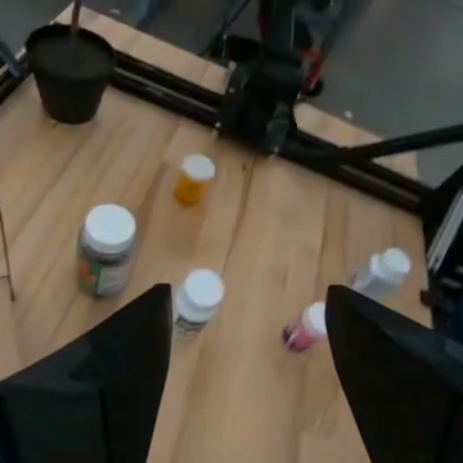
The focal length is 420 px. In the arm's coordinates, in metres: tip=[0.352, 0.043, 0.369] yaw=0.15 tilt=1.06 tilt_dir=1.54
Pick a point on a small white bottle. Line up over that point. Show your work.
Small white bottle: at (198, 296)
Going straight down, the gripper lands: below the picture
Error right in the picture ≈ 0.052 m
Error up in the picture ≈ 0.168 m
Picture right, in the arm's axes = (cos(yaw), sin(yaw)) = (cos(0.15), sin(0.15)) = (0.989, 0.149)
Picture up, in the arm's axes = (-sin(yaw), cos(yaw)) = (-0.149, 0.989)
Move = error right * picture right + error up * picture up = 0.052 * (0.989, 0.149) + 0.168 * (-0.149, 0.989) = (0.026, 0.174) m
Target = tip + move = (0.352, 0.043) + (0.026, 0.174) = (0.378, 0.217) m
Length of the move = sqrt(0.026^2 + 0.174^2) = 0.176 m
Already lined up (within 0.02 m)? 0.176 >= 0.02, so no
